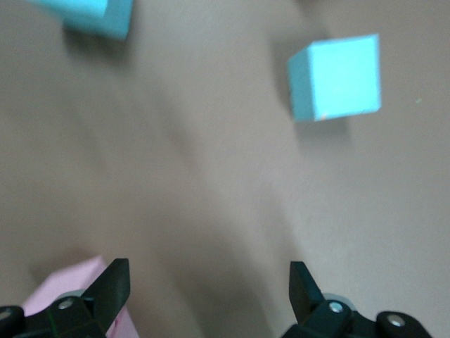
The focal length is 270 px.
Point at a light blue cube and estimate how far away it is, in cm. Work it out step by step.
Location: (335, 84)
Edge pixels: (289, 84), (379, 73)
Apparent size = sqrt((379 - 289)^2 + (84 - 73)^2) = 91 px
Actual size ≈ 8.1 cm
Depth = focal length * actual size / apparent size = 270 * 8.1 / 91 = 24.0 cm
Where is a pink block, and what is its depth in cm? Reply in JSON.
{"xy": [79, 276], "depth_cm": 27.1}
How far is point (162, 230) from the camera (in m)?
0.297
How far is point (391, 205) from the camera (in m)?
0.317
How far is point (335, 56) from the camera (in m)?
0.225
